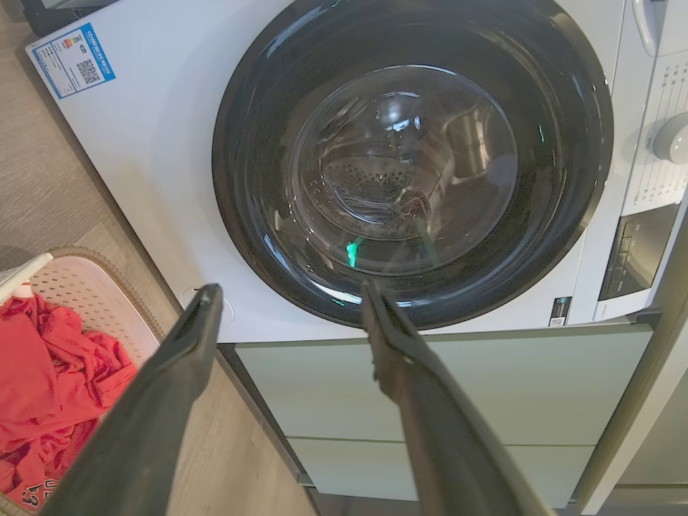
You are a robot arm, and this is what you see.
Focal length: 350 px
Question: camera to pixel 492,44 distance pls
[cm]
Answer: 35.0 cm.

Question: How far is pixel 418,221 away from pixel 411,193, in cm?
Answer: I get 4.4 cm.

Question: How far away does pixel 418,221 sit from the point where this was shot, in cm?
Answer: Around 52.5 cm.

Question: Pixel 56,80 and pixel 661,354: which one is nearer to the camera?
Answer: That would be pixel 56,80.

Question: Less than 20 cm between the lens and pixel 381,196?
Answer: Nope

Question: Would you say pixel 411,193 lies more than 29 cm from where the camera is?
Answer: Yep

